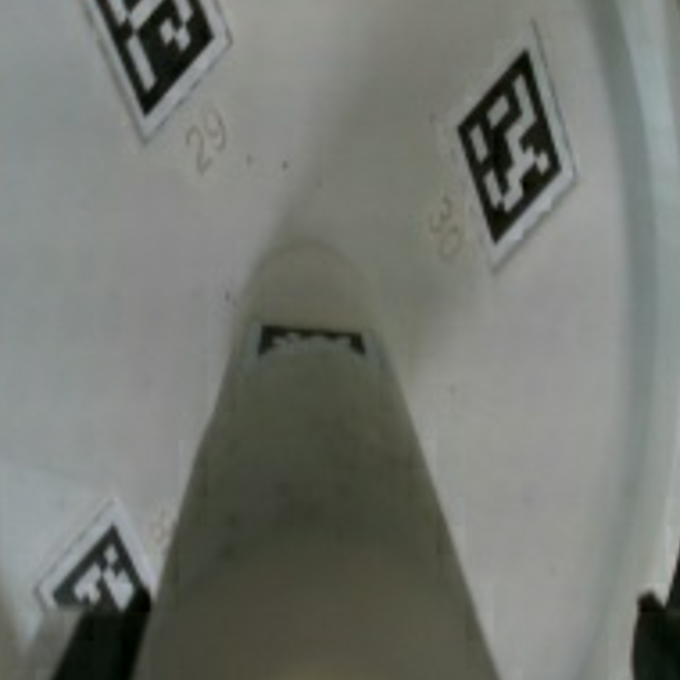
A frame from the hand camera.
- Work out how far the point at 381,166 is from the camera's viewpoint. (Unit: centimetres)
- 14.2 centimetres.
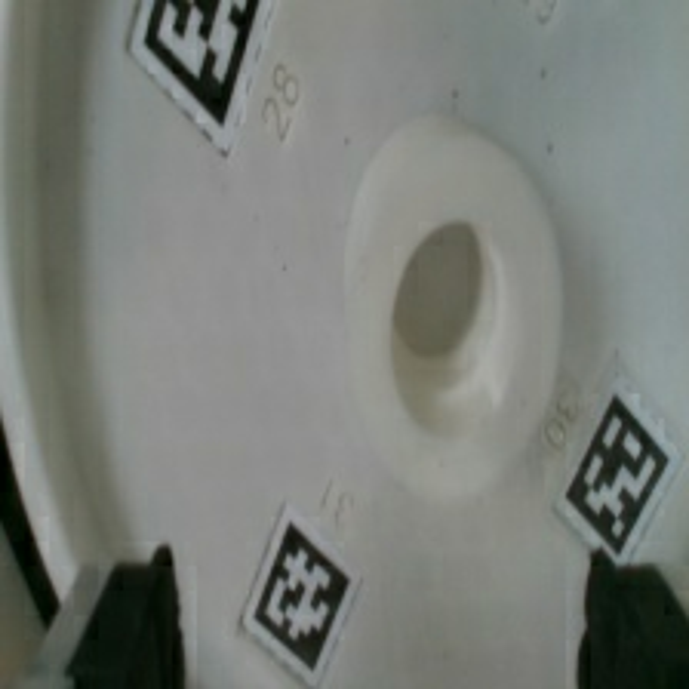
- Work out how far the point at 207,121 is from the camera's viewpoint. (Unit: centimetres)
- 11.0 centimetres.
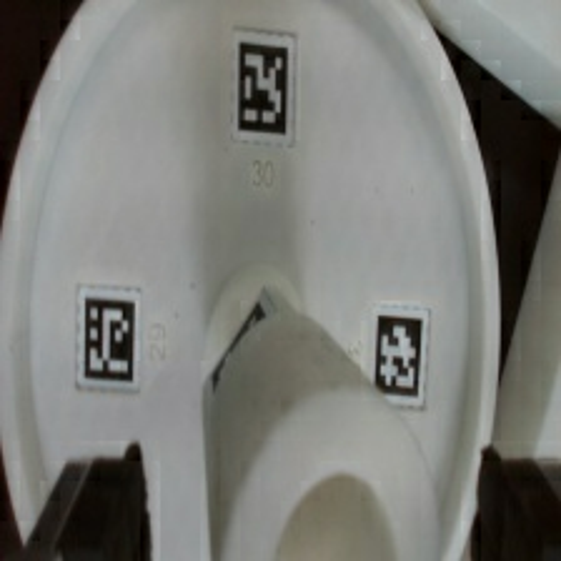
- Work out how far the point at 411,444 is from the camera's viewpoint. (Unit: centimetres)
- 7.0 centimetres.
